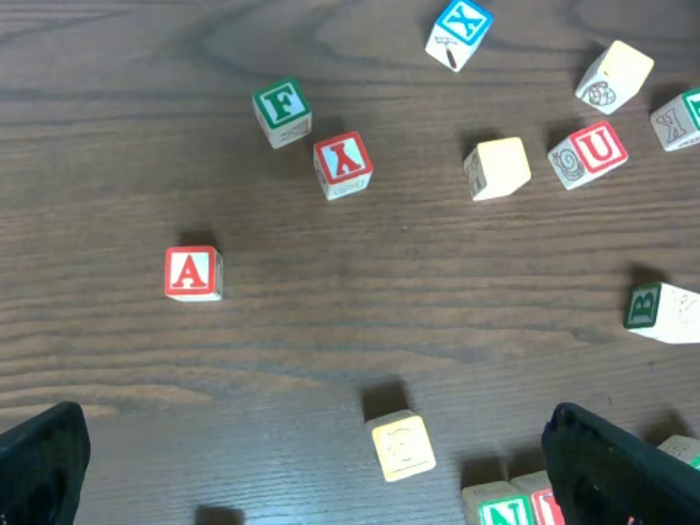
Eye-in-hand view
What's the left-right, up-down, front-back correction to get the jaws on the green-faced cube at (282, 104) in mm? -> left: 19 mm / up: 30 mm / forward: 252 mm
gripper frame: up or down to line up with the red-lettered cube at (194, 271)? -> down
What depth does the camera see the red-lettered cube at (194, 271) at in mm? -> around 287 mm
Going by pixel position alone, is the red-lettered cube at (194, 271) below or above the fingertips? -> above
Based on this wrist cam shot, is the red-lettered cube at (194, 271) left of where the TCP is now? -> yes
